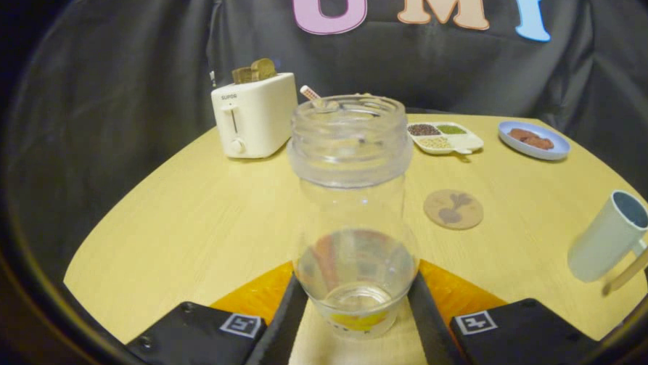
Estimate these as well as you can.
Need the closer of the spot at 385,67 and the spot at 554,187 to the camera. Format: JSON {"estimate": "spot at 554,187"}
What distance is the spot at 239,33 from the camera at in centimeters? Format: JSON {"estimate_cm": 65.3}
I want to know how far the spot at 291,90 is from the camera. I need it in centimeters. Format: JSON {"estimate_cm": 47.5}
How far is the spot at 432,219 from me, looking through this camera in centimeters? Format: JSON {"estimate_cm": 27.9}
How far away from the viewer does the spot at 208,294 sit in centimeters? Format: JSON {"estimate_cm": 21.3}
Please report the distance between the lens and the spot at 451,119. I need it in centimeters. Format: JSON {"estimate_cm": 56.4}
